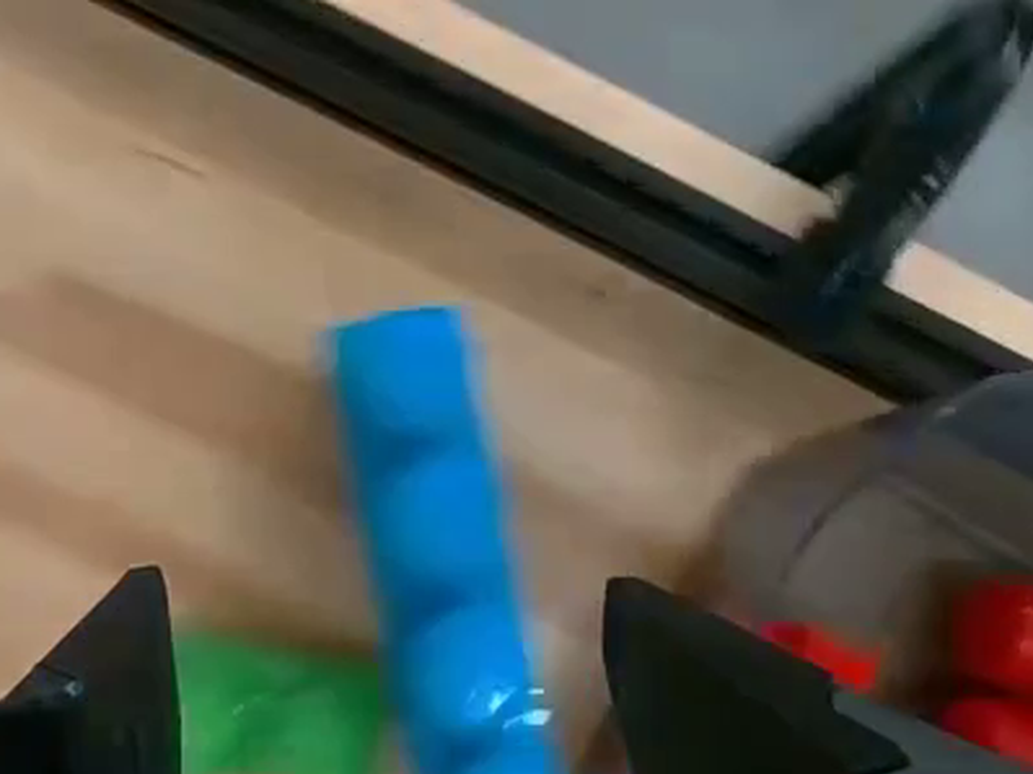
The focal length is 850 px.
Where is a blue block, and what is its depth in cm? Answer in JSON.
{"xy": [415, 436], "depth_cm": 17.8}
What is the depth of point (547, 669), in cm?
23.2
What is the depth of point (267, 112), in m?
0.232
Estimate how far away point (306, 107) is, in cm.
23.2
